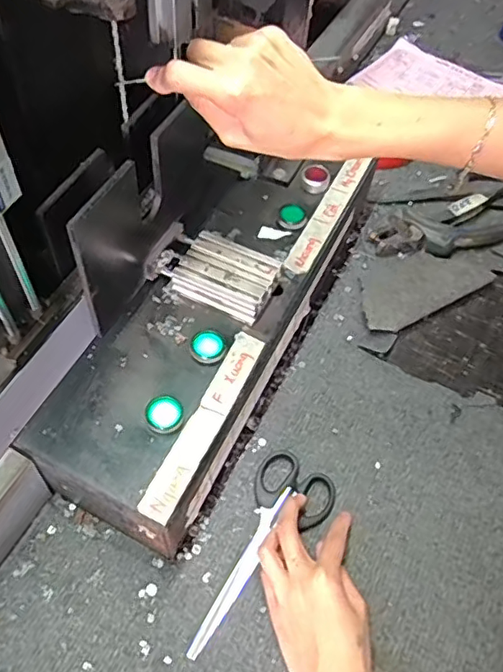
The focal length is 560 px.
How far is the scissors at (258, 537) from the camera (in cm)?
45.2
